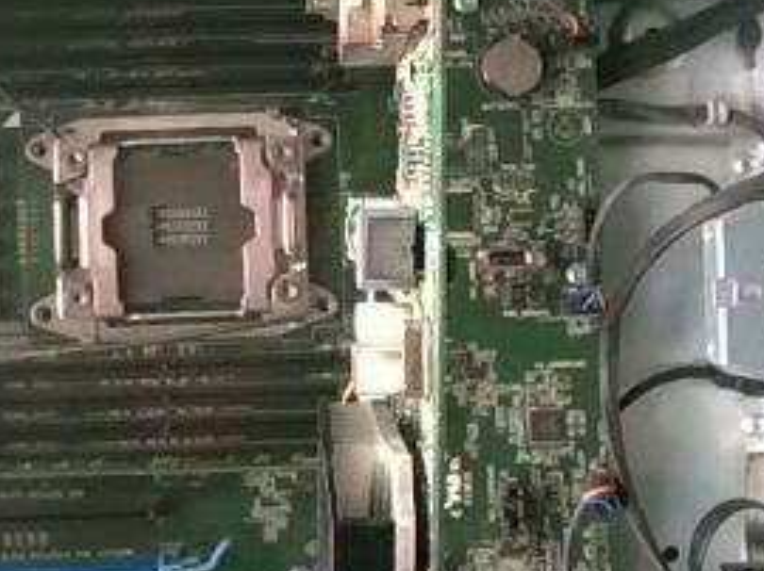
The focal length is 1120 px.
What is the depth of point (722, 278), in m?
0.302
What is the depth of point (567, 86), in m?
0.382
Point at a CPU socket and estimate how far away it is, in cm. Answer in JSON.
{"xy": [176, 207], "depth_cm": 37.5}
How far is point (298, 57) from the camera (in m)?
0.376
